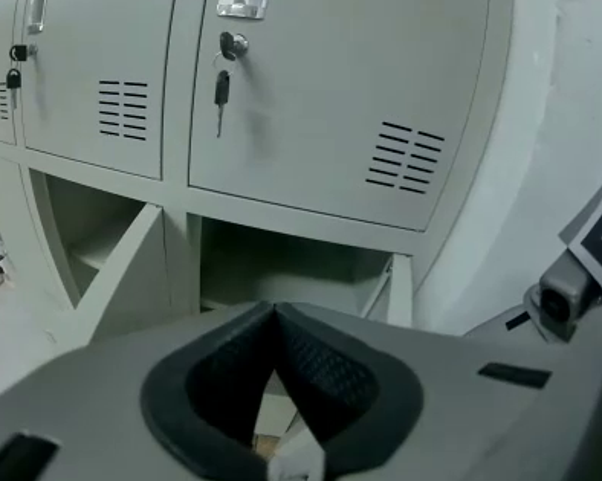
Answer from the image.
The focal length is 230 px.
(1) How far back from the lens is the spot at pixel x=407, y=180 in mm?
Solution: approximately 214 mm
(2) is the spot at pixel x=254, y=12 behind the spot at pixel x=75, y=283 depth-wise
True or false?
Solution: false
(3) Not the pixel distance, the real one: how far is the spot at pixel x=207, y=72 from the spot at pixel x=352, y=135 in mm?
Solution: approximately 143 mm
(4) What's the z-distance of the spot at pixel x=459, y=275 from the camera in mm?
Solution: approximately 238 mm
(5) I'd like the distance from the camera to the spot at pixel x=251, y=243. In mm, please.
Solution: approximately 527 mm
(6) Can you tell how far the spot at pixel x=352, y=135 is from the camera in mm?
Solution: approximately 189 mm
(7) Tell me the distance between the spot at pixel x=254, y=12 and the spot at pixel x=251, y=243. In mm, please.
Solution: approximately 451 mm
(8) Estimate the camera's range to the spot at pixel x=207, y=72. In mm, please.
Solution: approximately 154 mm
